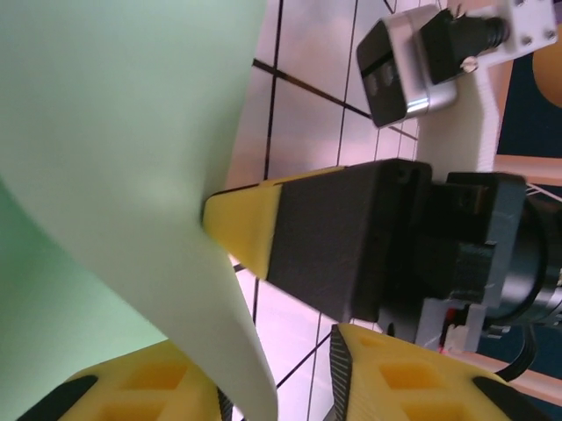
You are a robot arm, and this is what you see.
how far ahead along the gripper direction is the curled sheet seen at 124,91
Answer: 45 mm
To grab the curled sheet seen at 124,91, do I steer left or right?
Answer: left
